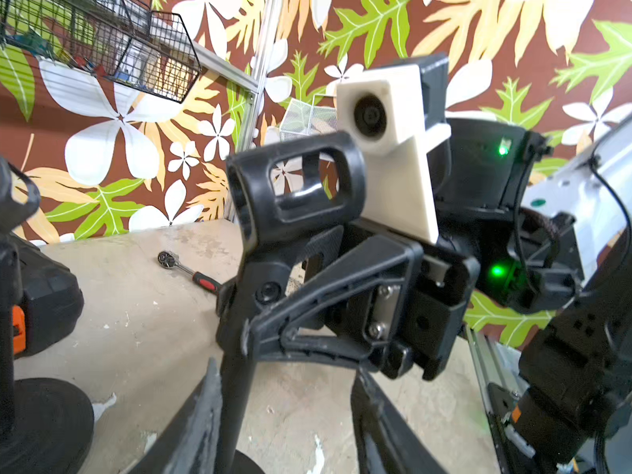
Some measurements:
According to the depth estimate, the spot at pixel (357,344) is 13.9 centimetres from the camera.
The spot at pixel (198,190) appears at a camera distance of 73.8 centimetres.
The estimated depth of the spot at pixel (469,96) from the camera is 59.6 centimetres.
